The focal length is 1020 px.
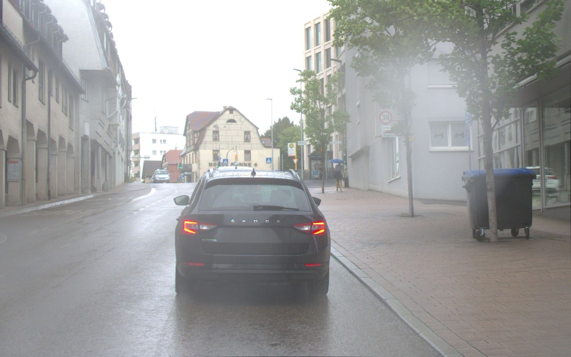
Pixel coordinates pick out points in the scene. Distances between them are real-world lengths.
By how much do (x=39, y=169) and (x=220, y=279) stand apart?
3689cm

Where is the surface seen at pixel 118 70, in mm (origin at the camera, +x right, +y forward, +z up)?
(-9963, 61579, 6281)

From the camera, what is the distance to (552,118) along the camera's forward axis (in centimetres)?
2509

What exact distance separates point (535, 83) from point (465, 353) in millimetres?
14665

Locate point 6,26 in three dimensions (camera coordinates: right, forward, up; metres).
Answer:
(-9.39, 34.55, 4.99)

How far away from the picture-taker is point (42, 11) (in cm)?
4924

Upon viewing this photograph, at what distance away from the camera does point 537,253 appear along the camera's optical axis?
16093 mm

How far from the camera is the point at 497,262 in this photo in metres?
14.9

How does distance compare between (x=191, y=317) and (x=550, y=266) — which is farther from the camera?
(x=550, y=266)

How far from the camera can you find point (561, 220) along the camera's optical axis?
78.5 ft

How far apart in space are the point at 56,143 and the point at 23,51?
11.3m

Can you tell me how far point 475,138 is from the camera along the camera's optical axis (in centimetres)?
3537

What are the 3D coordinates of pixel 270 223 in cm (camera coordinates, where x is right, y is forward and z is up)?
(-14, 1068, -50)

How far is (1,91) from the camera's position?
3683 centimetres

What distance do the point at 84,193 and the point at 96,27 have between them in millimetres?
9934

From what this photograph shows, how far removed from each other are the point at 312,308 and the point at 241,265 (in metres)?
0.89

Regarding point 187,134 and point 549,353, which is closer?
point 549,353

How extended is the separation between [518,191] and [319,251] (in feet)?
30.1

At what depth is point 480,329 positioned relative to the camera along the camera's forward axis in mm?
9533

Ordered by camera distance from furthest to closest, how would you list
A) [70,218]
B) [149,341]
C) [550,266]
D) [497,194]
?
1. [70,218]
2. [497,194]
3. [550,266]
4. [149,341]

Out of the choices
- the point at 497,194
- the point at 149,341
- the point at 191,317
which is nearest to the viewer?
the point at 149,341

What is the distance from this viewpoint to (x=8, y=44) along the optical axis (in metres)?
38.2

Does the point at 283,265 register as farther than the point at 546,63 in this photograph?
No
